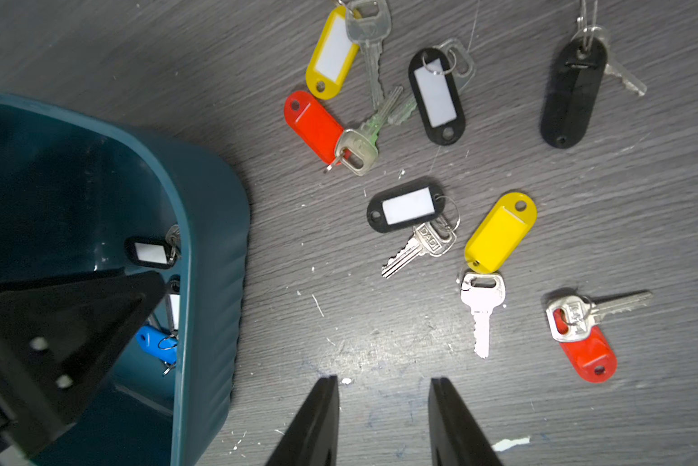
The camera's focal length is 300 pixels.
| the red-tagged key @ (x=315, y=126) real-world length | 4.1 cm |
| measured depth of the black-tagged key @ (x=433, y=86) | 16.5 cm |
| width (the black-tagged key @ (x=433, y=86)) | 2.3 cm |
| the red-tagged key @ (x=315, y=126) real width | 2.2 cm |
